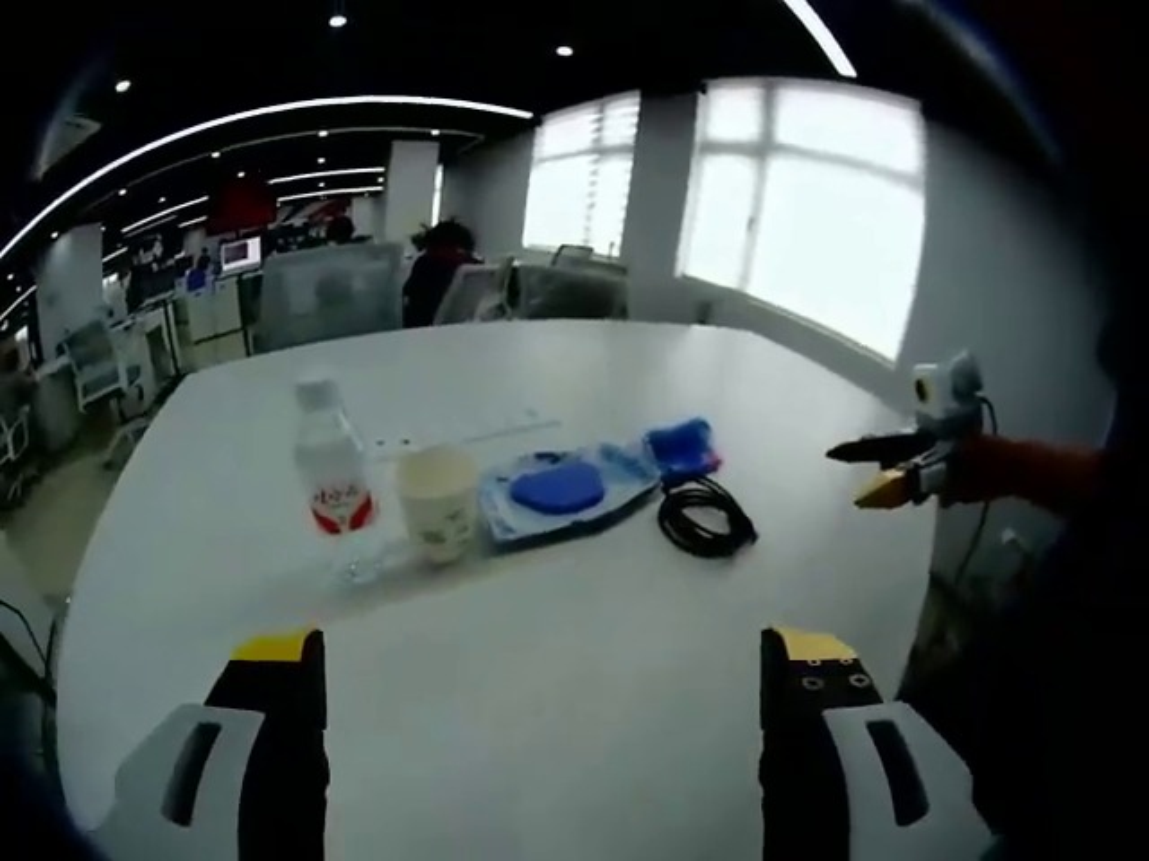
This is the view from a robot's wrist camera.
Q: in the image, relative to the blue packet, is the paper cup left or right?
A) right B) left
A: B
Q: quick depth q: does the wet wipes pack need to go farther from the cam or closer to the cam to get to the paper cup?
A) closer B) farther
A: A
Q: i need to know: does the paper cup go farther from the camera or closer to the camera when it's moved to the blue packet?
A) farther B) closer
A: A
